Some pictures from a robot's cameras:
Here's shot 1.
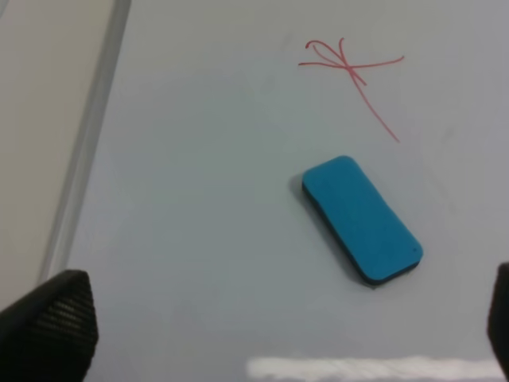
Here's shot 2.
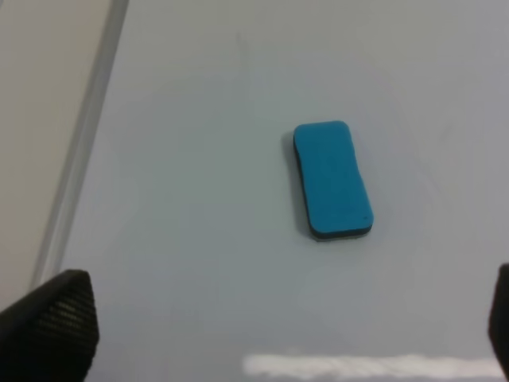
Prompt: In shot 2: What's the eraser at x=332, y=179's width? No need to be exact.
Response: 5 cm.

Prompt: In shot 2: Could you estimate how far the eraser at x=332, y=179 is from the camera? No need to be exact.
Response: 38 cm.

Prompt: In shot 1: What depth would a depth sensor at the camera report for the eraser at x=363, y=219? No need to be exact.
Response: 37 cm.

